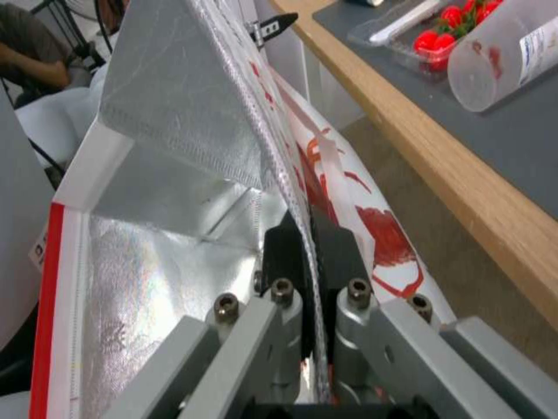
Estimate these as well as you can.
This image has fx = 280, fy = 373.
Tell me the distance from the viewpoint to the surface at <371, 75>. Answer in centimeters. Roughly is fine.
41
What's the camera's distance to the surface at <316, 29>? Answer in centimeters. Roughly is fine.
56
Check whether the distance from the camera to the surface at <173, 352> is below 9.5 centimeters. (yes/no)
Yes
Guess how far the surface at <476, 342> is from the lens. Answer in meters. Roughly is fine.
0.07
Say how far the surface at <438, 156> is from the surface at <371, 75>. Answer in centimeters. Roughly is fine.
17
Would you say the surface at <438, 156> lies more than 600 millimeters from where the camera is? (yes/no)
No
